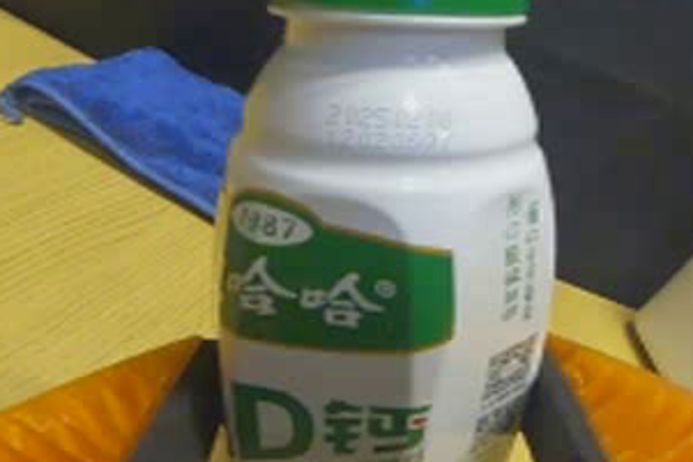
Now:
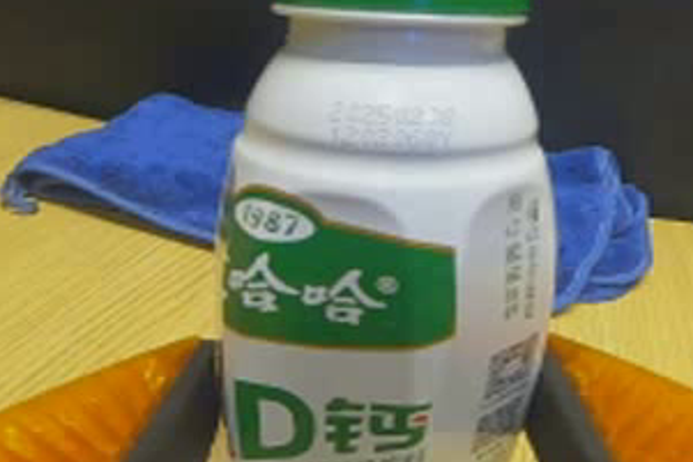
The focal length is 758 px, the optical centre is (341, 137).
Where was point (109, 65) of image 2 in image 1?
[115, 10]
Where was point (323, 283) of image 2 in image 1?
moved
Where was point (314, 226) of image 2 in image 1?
moved
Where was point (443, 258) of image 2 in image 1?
moved
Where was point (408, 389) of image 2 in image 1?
moved
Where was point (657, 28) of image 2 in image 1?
[611, 122]
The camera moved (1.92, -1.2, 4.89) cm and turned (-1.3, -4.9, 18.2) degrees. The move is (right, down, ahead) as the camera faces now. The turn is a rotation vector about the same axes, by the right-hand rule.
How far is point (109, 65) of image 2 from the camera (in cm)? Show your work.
Same point in image 1: (115, 10)
Lens distortion: too large to triangulate
Depth: about 57.2 cm
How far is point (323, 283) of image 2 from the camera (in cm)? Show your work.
Same point in image 1: it moved, so can't triangulate
Depth: about 11.0 cm
